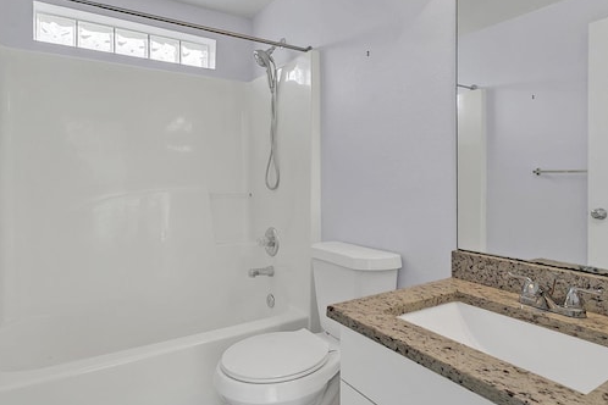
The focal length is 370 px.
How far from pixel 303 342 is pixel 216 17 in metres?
2.47

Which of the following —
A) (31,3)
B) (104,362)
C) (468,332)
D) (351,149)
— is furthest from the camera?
(31,3)

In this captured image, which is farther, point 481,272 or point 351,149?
point 351,149

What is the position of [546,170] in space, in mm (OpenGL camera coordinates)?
(751, 102, -1151)

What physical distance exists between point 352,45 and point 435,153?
2.53 feet

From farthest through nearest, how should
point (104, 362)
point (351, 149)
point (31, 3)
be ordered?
point (31, 3) > point (351, 149) > point (104, 362)

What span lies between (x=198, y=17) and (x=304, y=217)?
1.80m

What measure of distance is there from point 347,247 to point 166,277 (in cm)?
132

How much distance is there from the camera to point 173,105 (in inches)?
100

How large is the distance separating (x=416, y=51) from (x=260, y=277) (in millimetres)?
1714

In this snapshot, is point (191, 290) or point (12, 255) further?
point (191, 290)

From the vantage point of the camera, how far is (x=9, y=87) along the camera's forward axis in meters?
2.04

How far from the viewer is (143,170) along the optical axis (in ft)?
8.06

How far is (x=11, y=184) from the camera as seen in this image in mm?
2067

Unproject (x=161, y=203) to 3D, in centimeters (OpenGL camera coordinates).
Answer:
(-96, 0, -252)

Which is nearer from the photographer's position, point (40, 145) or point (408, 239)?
point (408, 239)

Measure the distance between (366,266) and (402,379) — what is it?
778mm

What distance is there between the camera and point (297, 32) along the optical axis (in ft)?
7.64

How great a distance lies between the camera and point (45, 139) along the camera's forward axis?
2150 millimetres

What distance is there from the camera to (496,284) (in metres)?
1.25

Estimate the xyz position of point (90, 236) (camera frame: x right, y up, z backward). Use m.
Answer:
(-1.30, -0.20, -2.29)

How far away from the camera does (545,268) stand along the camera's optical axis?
1.12m

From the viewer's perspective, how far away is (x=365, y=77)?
5.91 ft
